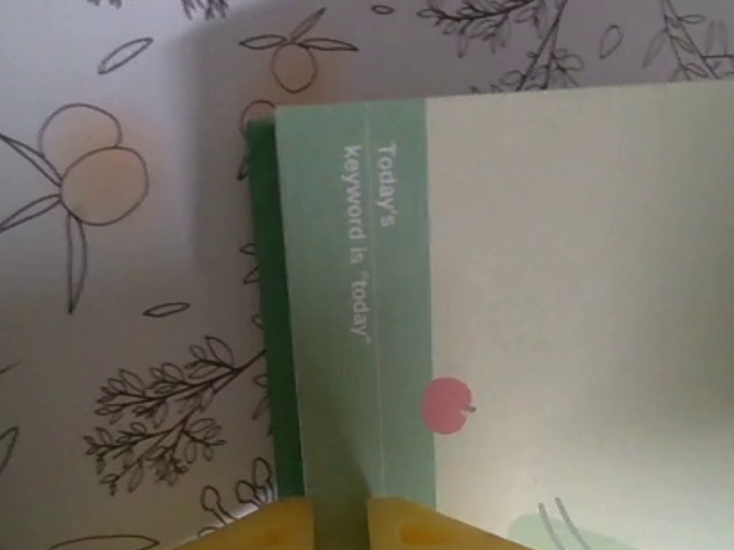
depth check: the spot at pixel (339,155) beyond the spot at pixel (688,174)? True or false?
False.
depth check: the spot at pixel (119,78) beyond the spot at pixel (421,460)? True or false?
False.
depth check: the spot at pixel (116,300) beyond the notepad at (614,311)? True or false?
False.
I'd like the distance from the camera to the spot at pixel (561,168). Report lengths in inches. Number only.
5
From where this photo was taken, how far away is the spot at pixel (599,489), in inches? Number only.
5
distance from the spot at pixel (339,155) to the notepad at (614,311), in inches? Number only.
2
